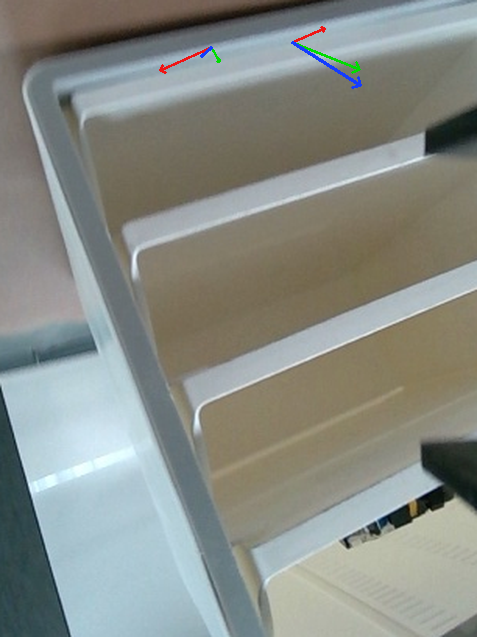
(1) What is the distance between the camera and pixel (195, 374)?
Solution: 9.2 in
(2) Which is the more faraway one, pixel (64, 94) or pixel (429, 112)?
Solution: Pixel (429, 112)
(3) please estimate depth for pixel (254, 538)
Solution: 9.5 in
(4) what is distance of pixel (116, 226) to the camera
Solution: 9.8 in
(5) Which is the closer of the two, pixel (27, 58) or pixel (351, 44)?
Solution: Pixel (27, 58)
